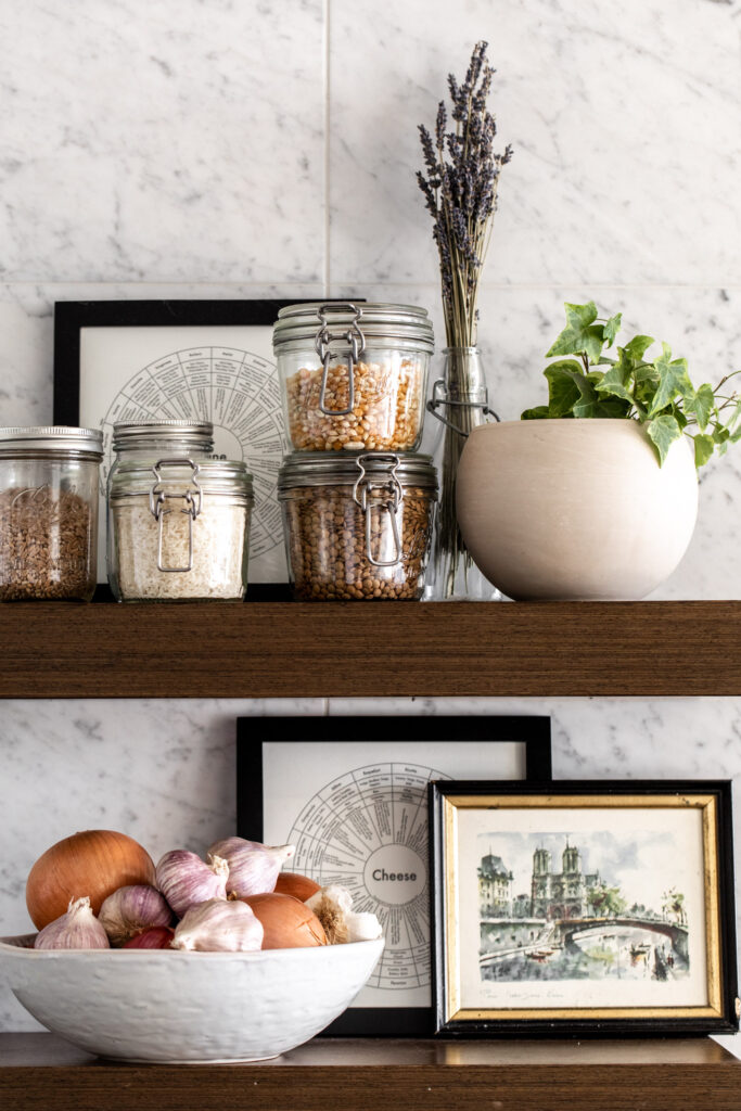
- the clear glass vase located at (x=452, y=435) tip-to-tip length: 0.2 metres
